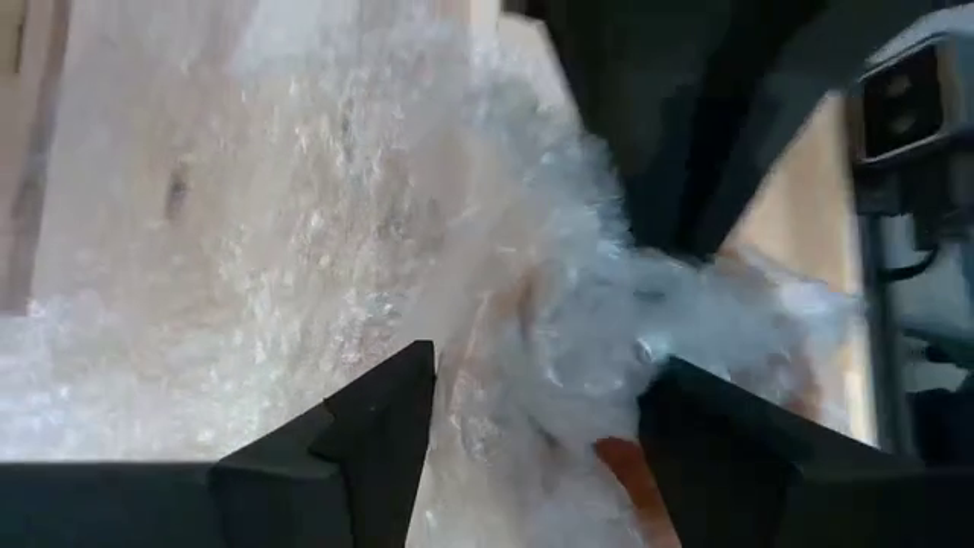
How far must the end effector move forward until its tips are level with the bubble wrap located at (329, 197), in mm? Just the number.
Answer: 126
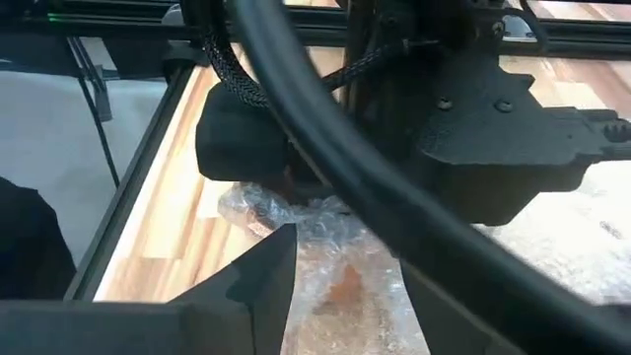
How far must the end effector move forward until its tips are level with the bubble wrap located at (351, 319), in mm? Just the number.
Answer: 76
